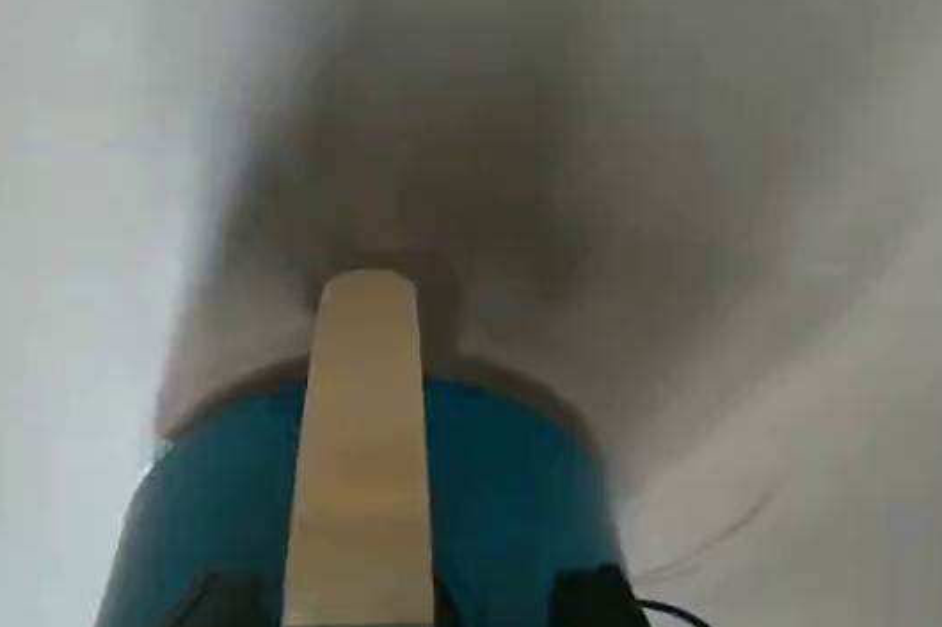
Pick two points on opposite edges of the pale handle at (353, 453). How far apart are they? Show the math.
Real span ≈ 3.4 cm
Edge pixels: (297, 453), (427, 453)
Apparent span = 427 - 297 = 130 px
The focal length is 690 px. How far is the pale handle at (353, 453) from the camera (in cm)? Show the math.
Depth = focal length · real span / apparent span = 690 · 3.4 / 130 = 18.0 cm
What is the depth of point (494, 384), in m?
0.291
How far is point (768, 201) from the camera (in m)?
0.239
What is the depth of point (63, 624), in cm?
40.3
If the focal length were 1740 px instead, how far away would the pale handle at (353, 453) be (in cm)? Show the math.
Depth = focal length · real span / apparent span = 1740 · 3.4 / 130 = 45.5 cm
